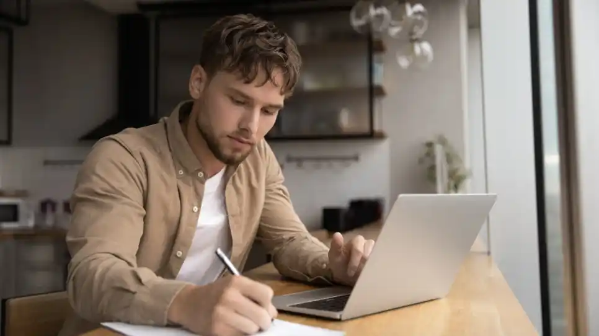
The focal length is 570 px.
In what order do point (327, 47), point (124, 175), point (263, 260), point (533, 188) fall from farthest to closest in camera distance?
point (327, 47) → point (263, 260) → point (533, 188) → point (124, 175)

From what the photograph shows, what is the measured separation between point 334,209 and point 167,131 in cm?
222

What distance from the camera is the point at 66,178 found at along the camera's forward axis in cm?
414

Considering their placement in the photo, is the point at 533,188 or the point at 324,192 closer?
the point at 533,188

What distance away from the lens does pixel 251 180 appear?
1.42 m

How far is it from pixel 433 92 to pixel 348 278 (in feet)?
9.44

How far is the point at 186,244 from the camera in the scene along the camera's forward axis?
1.22m

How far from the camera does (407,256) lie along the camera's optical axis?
34.9 inches

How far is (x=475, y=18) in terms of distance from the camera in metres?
3.94

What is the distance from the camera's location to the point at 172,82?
12.9 feet

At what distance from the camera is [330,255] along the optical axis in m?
1.18

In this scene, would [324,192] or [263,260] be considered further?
[324,192]

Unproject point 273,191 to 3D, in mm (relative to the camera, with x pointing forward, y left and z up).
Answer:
(1531, 71, -64)

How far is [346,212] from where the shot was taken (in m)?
3.45

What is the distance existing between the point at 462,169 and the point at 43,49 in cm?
317

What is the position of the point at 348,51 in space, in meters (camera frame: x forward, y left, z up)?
(3.68, -0.31, 0.75)

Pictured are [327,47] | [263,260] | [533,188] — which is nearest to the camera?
[533,188]

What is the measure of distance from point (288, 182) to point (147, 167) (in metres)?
2.83

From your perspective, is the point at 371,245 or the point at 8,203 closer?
the point at 371,245

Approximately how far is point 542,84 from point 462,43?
2058 millimetres

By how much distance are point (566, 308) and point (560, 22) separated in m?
0.64

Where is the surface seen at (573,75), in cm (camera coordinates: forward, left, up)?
(121, -58, 19)

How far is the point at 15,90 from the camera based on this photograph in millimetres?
4273
